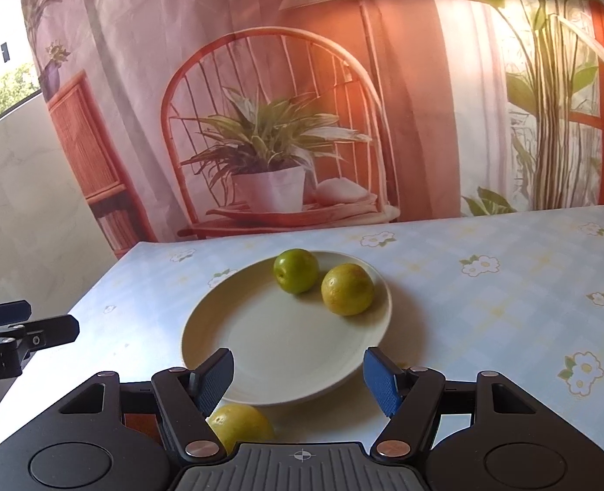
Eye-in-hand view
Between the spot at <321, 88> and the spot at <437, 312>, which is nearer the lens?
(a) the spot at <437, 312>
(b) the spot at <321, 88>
a
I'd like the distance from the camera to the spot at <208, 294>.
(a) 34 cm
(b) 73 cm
a
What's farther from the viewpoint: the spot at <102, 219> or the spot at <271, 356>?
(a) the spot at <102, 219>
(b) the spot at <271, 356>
a
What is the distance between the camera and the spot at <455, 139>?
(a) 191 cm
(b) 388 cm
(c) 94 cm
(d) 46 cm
d
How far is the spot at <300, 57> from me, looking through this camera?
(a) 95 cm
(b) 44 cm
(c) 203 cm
b
